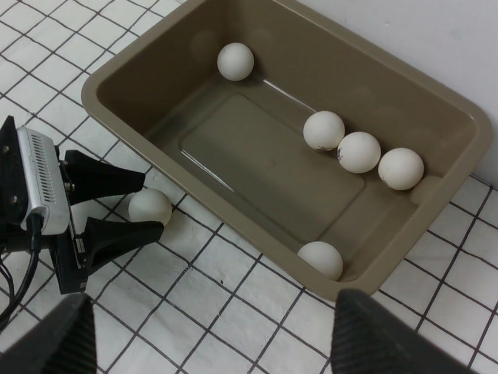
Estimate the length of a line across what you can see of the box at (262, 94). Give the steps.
Actual span ≈ 30.6 cm
Opposite edges: (166, 16), (428, 227)
Span in the image = sqrt((428 - 166)^2 + (227 - 16)^2) = 336 px
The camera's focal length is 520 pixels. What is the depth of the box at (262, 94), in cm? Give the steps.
Distance from the camera = focal length * actual span / span in the image = 520 * 30.6 / 336 = 47.4 cm
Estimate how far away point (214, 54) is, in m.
0.57
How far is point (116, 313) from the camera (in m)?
0.45
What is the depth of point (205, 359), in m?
0.43
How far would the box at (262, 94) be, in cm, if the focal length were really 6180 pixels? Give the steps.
Distance from the camera = focal length * actual span / span in the image = 6180 * 30.6 / 336 = 562.8 cm
